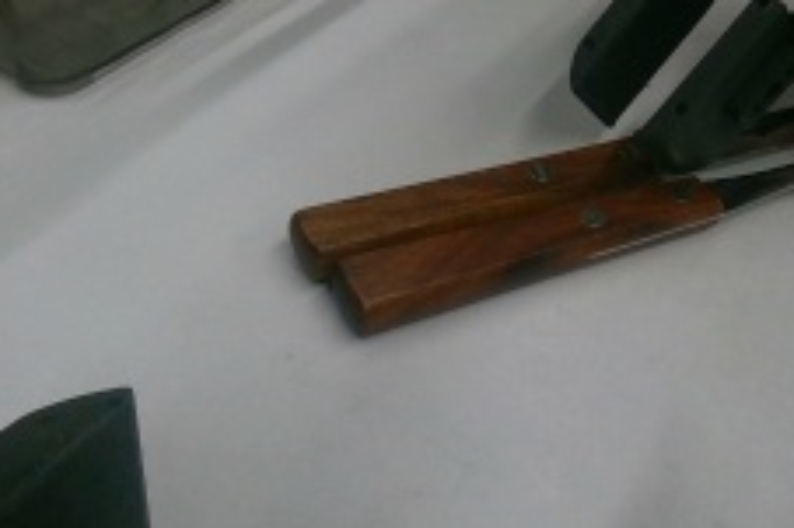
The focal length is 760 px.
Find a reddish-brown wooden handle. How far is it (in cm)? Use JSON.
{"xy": [407, 281], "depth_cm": 15.7}
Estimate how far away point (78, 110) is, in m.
0.194
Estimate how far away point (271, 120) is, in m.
0.201
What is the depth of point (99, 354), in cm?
15.0
